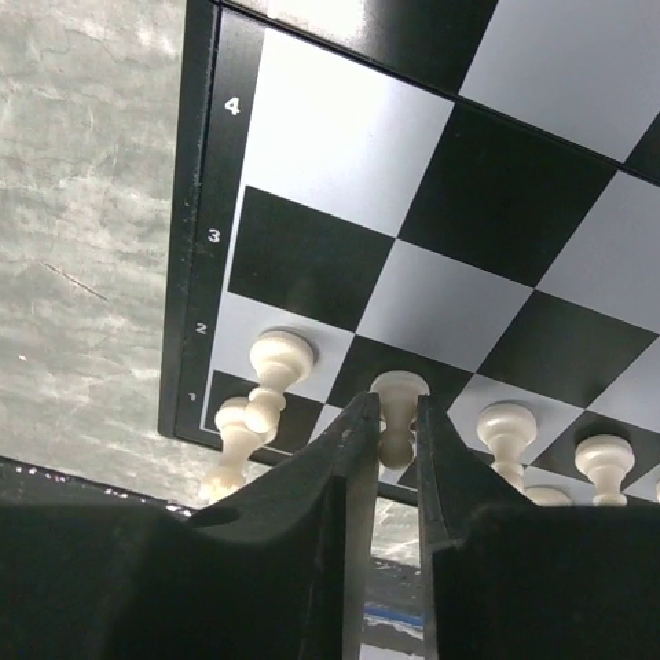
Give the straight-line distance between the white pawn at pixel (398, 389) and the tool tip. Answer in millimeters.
The white pawn at pixel (398, 389) is 3 millimeters away.
